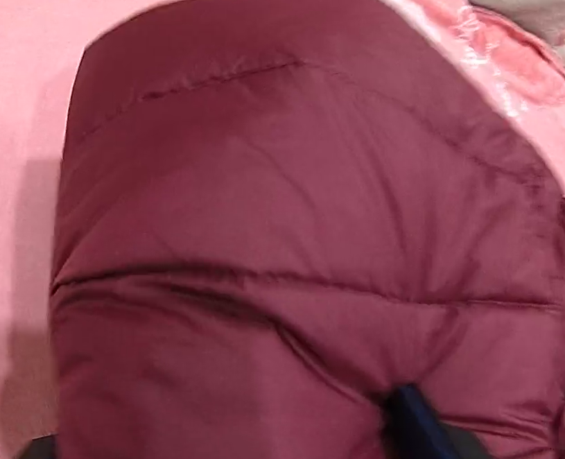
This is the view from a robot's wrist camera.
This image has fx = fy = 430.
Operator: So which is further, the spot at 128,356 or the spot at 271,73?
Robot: the spot at 271,73
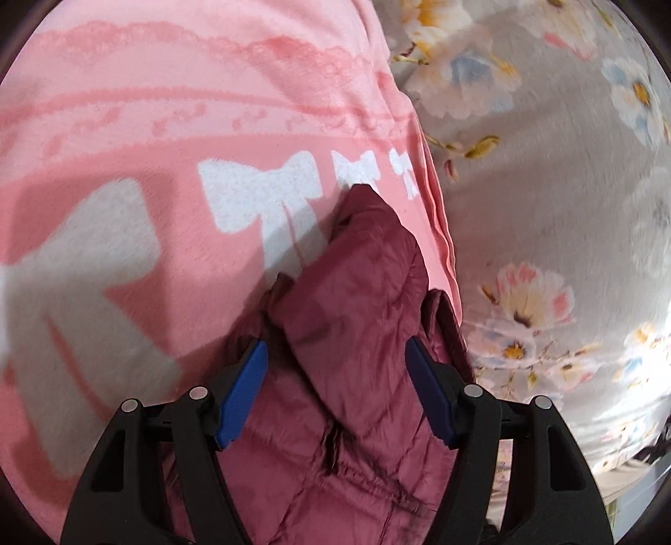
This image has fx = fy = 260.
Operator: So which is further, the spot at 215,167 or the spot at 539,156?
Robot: the spot at 539,156
